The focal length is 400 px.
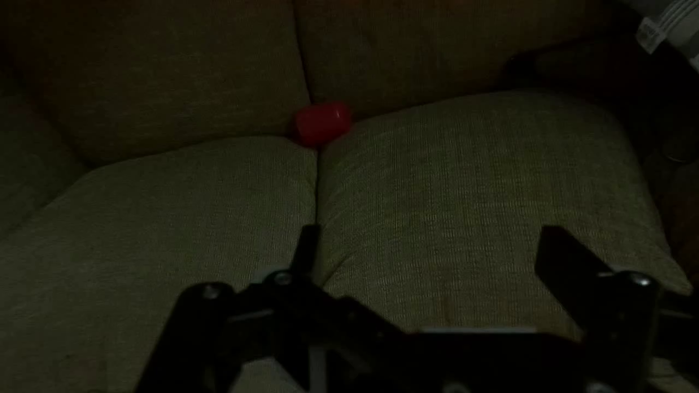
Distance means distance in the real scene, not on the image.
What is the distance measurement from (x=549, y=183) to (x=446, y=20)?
30.5 cm

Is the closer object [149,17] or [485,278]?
[485,278]

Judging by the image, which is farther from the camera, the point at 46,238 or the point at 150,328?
the point at 46,238

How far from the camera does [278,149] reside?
2.476 feet

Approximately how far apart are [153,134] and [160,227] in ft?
0.803

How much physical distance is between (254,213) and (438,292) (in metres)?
0.318

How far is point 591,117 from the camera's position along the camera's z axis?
2.041 feet

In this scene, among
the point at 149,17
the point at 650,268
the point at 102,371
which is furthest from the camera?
the point at 149,17

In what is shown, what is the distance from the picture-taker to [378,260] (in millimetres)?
562

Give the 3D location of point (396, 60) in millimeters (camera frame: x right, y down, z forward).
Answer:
(76, -237, 690)

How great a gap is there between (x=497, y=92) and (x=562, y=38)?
124mm

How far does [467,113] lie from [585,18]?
0.226 m

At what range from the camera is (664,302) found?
0.108 metres

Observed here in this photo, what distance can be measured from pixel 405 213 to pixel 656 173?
1.215 feet

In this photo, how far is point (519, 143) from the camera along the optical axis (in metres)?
0.591

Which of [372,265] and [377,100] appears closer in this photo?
[372,265]

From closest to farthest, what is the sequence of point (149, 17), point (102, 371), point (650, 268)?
point (650, 268)
point (102, 371)
point (149, 17)

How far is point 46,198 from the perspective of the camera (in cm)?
77.5

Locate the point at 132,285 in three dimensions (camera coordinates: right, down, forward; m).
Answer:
(-0.329, 0.131, 0.601)

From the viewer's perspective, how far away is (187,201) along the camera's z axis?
69.3 cm

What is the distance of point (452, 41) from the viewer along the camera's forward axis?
26.05 inches

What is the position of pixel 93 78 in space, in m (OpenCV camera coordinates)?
(-0.479, -0.222, 0.743)

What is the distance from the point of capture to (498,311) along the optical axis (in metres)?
0.480
